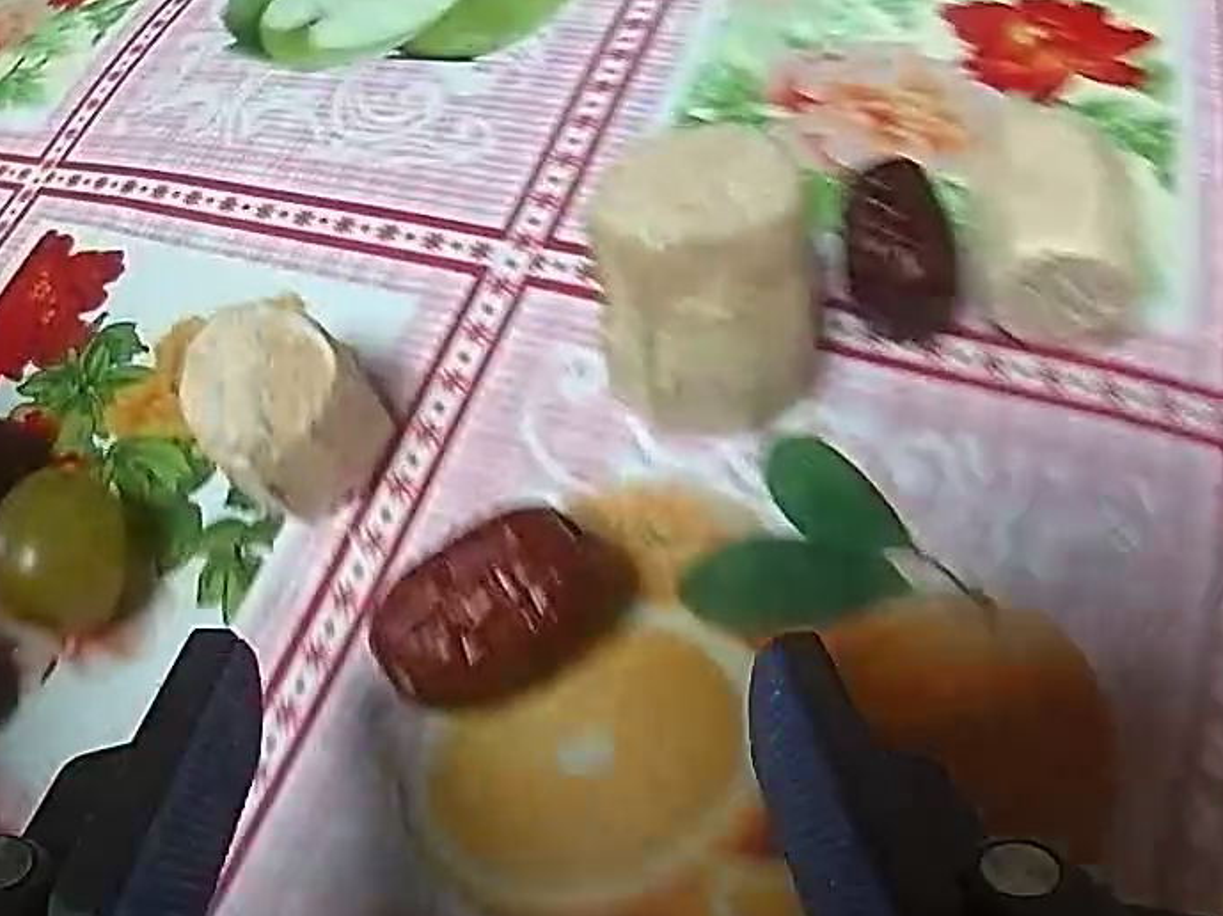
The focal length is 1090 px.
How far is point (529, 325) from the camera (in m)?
0.172
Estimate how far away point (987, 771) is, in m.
0.118
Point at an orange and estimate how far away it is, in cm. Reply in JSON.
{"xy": [574, 803], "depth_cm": 12.9}
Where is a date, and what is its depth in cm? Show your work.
Pixel: (515, 595)
Edges: (391, 680), (602, 540)
Span in pixels = √((602 − 391)² + (680 − 540)²) = 253 px
True span ≈ 3.2 cm
Depth = focal length × true span / span in pixels = 1090 × 3.2 / 253 = 13.8 cm
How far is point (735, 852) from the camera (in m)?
0.121
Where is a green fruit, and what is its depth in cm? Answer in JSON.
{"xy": [52, 554], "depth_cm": 14.9}
